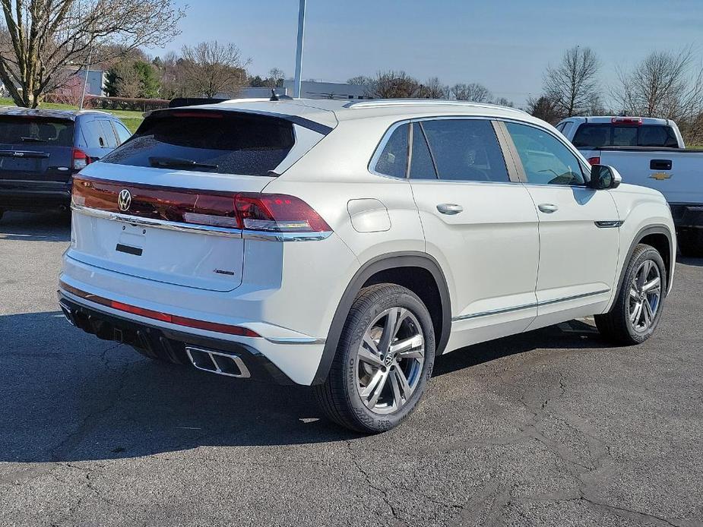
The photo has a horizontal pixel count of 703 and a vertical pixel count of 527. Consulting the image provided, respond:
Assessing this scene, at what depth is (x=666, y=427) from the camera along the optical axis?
4594 millimetres

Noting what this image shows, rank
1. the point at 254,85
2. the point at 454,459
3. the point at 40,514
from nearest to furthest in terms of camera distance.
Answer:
1. the point at 40,514
2. the point at 454,459
3. the point at 254,85

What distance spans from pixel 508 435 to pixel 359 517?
130 centimetres

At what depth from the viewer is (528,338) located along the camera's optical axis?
21.6 feet

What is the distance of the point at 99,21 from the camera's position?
17734 mm

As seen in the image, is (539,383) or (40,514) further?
(539,383)

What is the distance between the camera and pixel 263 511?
133 inches

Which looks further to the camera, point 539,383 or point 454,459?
point 539,383

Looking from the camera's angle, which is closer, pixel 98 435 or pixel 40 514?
pixel 40 514

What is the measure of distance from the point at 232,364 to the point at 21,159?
27.2 ft

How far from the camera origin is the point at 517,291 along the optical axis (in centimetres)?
507

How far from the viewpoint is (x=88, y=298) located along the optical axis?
4176 millimetres

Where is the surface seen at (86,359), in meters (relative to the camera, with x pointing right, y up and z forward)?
(-1.77, -0.64, 5.35)

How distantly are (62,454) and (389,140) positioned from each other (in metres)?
2.31

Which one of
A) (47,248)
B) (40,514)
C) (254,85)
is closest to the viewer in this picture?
(40,514)

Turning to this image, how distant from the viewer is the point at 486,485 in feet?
12.2

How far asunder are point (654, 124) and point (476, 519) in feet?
36.6

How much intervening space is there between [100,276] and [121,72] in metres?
68.6

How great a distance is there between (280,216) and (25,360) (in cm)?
258

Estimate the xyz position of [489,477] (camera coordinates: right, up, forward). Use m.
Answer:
(0.66, -1.02, 3.81)

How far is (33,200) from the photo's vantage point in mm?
10719

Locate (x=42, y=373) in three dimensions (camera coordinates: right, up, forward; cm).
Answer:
(-194, -69, 502)

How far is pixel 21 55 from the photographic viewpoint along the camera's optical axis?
1769cm
